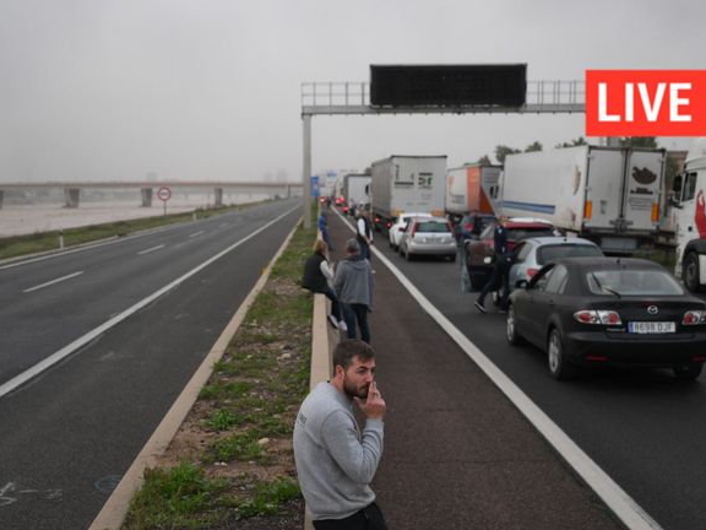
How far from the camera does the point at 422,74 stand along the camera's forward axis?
34766 mm

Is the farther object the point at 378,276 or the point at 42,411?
the point at 378,276

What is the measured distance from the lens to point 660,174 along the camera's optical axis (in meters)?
22.6

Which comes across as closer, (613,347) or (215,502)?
(215,502)

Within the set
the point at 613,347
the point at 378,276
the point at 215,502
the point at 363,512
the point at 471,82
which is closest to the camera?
the point at 363,512

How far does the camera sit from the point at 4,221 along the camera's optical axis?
77.8 m

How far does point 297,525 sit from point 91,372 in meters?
5.62

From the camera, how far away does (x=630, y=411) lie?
7595mm

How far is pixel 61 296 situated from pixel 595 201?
53.1 ft

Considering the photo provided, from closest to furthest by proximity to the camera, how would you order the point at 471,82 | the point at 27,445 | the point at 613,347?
the point at 27,445, the point at 613,347, the point at 471,82

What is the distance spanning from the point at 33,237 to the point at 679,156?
3697 cm

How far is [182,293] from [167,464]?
11681 mm

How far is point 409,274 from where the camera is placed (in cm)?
2134

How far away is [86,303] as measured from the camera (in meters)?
15.6

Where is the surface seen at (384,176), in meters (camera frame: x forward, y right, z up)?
(38.48, 1.70, 4.84)

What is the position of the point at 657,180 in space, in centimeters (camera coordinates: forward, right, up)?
(2266, 969, 267)

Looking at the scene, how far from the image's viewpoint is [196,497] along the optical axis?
4978 millimetres

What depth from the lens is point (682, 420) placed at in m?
7.29

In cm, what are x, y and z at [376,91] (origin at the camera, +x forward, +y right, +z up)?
(3519, 119, 864)

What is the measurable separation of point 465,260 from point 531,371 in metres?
6.20

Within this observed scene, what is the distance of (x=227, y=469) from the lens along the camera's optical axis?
18.6 feet

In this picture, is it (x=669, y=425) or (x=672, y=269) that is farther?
(x=672, y=269)

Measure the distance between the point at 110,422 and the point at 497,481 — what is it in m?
3.95
